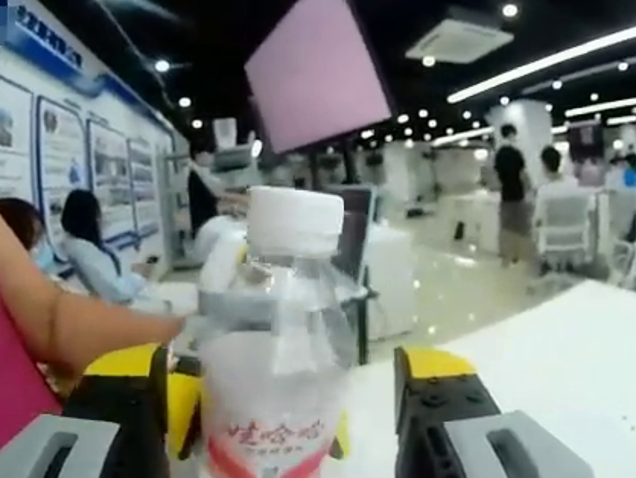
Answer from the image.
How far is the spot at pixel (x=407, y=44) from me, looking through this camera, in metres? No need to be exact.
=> 2.9m
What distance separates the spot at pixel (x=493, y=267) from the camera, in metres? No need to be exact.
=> 3.6m
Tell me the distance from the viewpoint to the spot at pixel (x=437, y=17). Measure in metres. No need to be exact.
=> 2.3m
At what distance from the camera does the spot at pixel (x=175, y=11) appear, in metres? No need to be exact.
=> 2.1m
